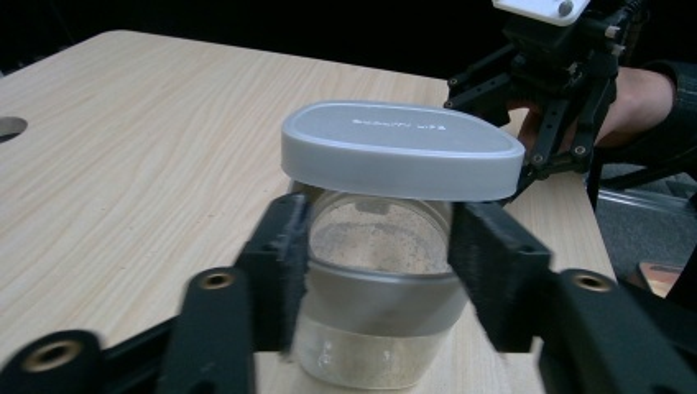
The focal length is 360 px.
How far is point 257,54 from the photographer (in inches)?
17.93

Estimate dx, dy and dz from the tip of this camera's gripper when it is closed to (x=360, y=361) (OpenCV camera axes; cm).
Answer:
(-0.5, 5.9, 3.0)

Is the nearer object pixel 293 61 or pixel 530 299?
pixel 530 299

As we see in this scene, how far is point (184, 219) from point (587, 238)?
0.295 metres

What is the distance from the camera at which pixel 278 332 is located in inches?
2.91

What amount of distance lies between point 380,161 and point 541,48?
0.178 metres

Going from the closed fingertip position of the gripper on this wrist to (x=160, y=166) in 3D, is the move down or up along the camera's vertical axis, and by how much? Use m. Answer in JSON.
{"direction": "up", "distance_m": 0.033}

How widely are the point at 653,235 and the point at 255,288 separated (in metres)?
1.473

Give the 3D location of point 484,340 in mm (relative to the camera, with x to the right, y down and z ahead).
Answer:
(76, 81, 200)

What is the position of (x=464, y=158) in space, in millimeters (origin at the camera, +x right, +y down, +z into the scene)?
(29, -10, 88)

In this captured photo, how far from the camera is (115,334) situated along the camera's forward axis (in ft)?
0.630

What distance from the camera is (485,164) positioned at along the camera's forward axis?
3.54 inches

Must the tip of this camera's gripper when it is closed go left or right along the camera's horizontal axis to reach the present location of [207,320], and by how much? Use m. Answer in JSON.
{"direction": "left", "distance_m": 0.033}

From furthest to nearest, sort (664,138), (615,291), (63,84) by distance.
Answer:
(63,84) > (664,138) > (615,291)

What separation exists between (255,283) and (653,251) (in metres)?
1.412

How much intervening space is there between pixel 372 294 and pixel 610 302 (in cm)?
5.4

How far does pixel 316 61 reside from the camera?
449 millimetres

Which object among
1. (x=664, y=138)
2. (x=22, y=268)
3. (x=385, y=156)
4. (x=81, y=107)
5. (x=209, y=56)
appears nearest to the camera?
(x=385, y=156)

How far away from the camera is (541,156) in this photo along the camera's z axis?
0.218 m

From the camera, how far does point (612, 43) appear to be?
0.627 ft

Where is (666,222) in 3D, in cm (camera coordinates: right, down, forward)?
(106.5, 8.5, 118.7)

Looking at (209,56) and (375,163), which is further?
(209,56)

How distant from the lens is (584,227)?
0.888 ft

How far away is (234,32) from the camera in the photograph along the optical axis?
115.7 cm

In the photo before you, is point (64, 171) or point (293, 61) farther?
point (293, 61)

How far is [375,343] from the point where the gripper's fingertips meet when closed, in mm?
44

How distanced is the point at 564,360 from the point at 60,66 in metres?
0.541
